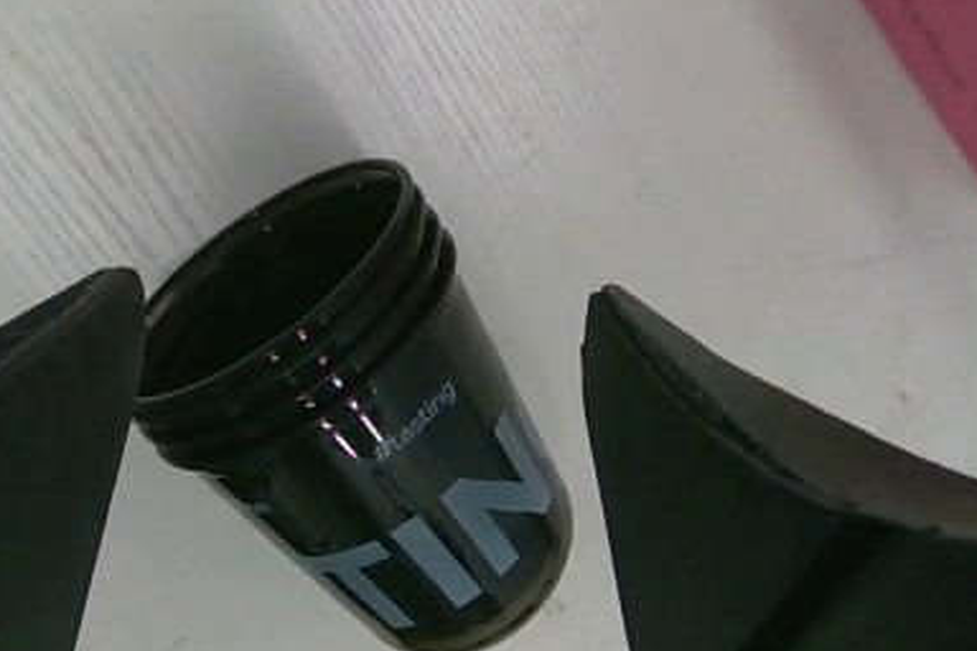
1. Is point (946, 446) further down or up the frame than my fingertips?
Down
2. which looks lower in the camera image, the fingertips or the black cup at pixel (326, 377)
The black cup at pixel (326, 377)
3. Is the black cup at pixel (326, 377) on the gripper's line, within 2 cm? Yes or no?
No
